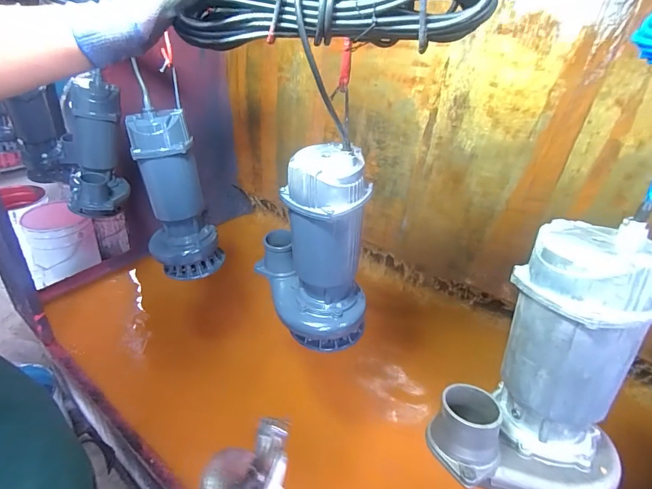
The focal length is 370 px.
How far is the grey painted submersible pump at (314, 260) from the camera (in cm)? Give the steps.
Endpoints: (323, 143), (310, 349)
True size ≈ 39.6 cm
Size in pixels = √((323 - 310)² + (349 - 143)²) = 206 px
Depth = focal length · true size / size in pixels = 370 · 39.6 / 206 = 71.1 cm
